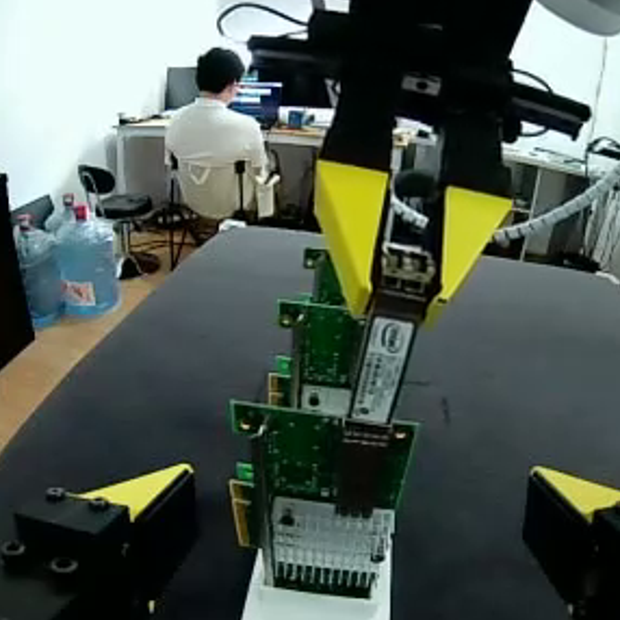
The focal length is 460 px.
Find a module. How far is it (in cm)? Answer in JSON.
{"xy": [317, 493], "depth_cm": 16.7}
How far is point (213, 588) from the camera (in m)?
0.218
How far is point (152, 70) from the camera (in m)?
2.648
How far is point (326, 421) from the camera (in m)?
0.154
